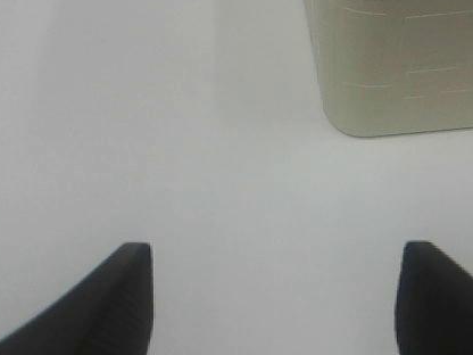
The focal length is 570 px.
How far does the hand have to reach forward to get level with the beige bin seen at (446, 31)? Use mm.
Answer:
250 mm
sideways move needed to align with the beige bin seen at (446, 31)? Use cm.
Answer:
11.2 cm right
